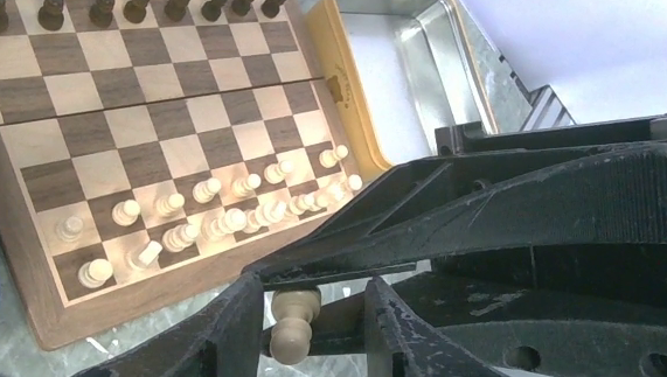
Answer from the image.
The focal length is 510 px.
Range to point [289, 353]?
141 millimetres
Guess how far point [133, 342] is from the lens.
351 millimetres
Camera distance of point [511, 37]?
747 millimetres
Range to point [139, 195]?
356 millimetres
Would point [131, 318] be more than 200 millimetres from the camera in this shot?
yes
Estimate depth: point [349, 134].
485 millimetres
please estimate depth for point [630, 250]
131 millimetres
